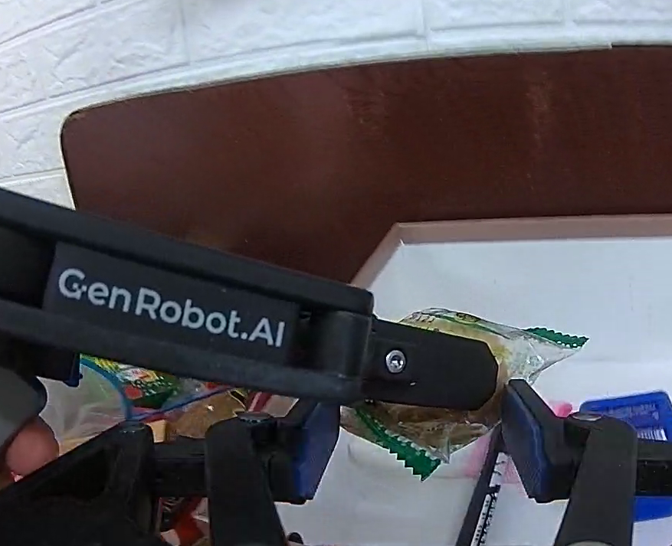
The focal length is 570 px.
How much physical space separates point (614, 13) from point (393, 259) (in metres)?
0.230

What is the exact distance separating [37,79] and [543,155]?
502mm

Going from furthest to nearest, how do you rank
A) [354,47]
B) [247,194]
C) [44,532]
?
1. [247,194]
2. [354,47]
3. [44,532]

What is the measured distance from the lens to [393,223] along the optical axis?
40.1cm

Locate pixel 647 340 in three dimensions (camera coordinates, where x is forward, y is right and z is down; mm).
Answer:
(368, 222, 51)

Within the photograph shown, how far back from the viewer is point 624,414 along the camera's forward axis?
0.274m

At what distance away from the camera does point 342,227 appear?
1.434 ft

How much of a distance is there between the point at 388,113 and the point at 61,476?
1.143 ft

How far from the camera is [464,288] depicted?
0.403 m

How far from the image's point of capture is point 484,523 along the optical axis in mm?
294

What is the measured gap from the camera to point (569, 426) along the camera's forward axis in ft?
0.317

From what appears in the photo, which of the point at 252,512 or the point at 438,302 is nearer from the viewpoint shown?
the point at 252,512

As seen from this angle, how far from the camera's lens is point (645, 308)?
14.09 inches

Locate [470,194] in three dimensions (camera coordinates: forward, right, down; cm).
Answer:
(38.7, 9.2, -5.4)

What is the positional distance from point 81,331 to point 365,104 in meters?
0.346

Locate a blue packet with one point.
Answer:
(629, 415)

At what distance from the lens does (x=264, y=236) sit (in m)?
0.468

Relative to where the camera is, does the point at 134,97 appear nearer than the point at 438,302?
No
